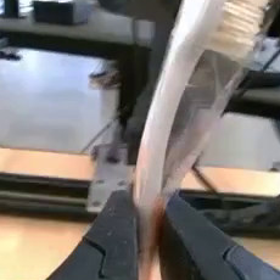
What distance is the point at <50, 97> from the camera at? Approximately 317.5cm
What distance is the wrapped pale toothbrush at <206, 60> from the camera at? Approximately 9.1cm
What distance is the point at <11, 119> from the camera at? Approximately 270.9cm
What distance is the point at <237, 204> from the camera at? Approximately 52.7cm
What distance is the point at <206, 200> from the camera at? Approximately 52.1cm
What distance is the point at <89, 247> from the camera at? Approximately 7.3cm
